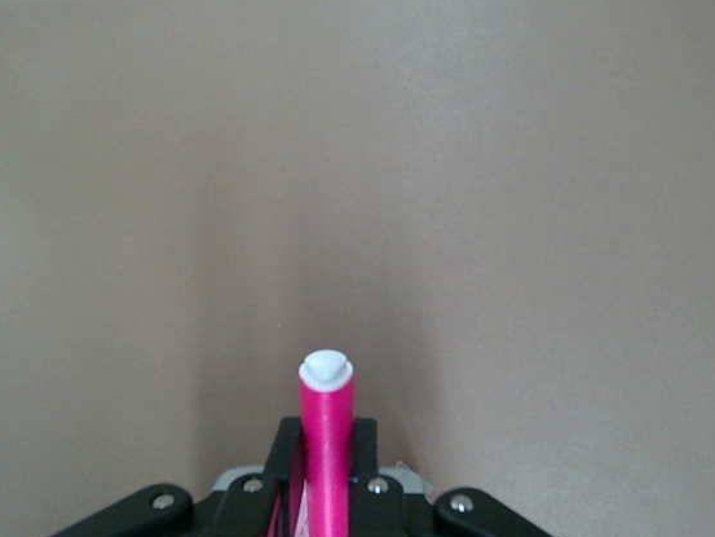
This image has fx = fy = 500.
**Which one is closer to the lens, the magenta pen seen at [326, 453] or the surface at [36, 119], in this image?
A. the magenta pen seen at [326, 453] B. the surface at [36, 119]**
A.

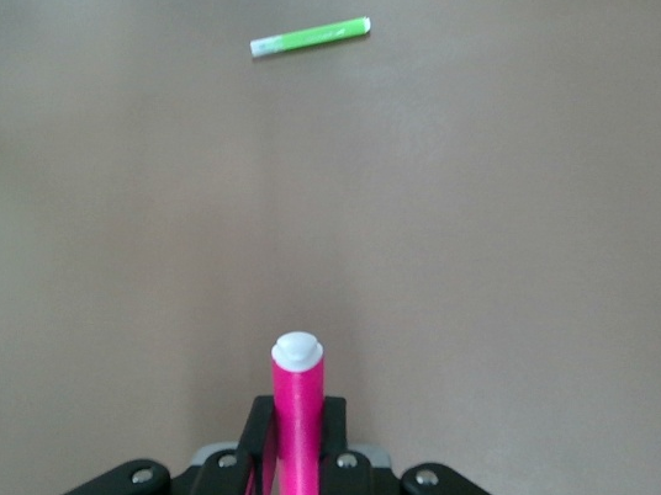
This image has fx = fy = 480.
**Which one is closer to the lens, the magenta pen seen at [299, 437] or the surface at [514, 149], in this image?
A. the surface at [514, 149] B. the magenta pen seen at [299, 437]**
B.

